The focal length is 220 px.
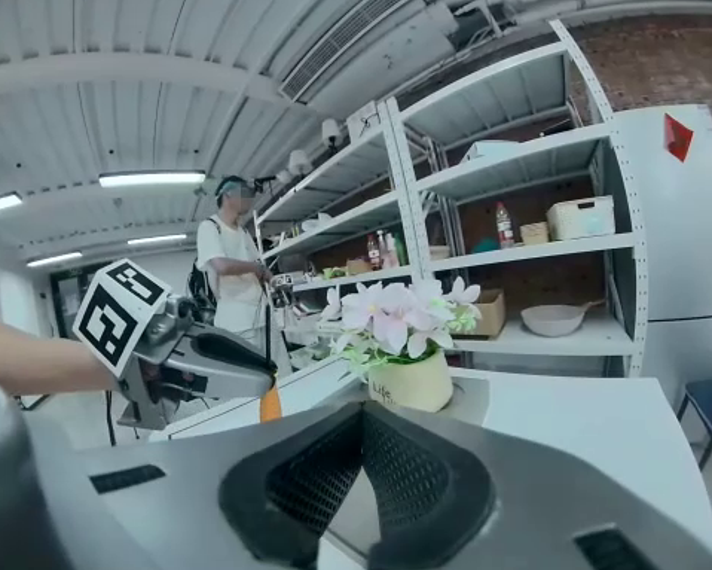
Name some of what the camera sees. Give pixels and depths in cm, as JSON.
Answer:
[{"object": "orange handle", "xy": [269, 404], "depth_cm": 19.8}]

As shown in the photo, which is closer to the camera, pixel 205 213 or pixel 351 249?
pixel 351 249

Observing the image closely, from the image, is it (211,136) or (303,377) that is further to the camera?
(211,136)

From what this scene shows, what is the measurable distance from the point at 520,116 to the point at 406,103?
1009mm

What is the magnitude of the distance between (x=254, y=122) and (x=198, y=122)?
23.98 inches

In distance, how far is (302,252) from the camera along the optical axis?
2.720m

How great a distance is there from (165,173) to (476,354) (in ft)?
11.254

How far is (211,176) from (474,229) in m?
3.548

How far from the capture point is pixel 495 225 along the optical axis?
1367 millimetres

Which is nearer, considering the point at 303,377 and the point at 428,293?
the point at 428,293

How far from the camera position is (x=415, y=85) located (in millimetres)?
1488

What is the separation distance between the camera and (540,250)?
0.745 meters

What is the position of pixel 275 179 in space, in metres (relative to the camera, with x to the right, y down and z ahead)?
(-0.947, -1.247, 2.457)

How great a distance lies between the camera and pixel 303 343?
3.223 meters

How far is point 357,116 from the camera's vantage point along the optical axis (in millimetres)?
1335

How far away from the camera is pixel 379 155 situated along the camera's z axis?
4.901ft

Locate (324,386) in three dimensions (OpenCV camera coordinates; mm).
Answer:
(-77, 246, 516)

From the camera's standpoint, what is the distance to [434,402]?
0.868 ft
